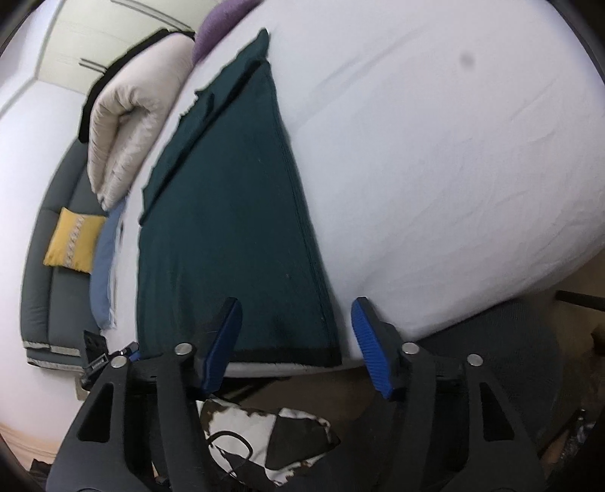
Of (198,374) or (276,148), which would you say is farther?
(276,148)

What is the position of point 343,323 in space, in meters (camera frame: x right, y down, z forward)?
(0.023, 0.044, 0.134)

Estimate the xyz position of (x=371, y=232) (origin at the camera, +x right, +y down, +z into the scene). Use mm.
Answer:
(39, -10, 132)

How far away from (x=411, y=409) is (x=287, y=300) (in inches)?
4.48

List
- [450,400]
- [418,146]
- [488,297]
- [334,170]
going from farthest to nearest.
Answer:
[334,170] > [418,146] > [488,297] > [450,400]

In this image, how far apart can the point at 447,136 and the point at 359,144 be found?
0.196ft

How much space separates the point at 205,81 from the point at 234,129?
458 millimetres

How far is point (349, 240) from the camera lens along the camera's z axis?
0.459 feet

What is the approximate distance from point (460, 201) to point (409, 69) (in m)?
0.11

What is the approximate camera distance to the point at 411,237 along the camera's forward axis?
0.12m

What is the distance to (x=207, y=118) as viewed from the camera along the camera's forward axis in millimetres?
332

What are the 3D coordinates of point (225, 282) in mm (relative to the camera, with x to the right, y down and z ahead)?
(-71, 30, 205)

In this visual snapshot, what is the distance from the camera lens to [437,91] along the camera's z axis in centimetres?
11.4

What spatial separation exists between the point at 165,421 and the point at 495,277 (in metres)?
0.14

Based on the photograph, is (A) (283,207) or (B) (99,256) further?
(B) (99,256)

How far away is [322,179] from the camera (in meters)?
0.16

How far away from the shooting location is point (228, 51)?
477 millimetres

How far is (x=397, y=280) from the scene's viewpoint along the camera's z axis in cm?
11.7

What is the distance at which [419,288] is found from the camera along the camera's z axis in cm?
10.8

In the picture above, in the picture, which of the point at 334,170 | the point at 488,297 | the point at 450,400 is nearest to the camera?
the point at 450,400

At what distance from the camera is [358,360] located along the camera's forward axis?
130mm

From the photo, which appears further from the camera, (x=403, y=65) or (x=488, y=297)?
(x=403, y=65)

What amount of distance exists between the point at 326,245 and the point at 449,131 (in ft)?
0.35
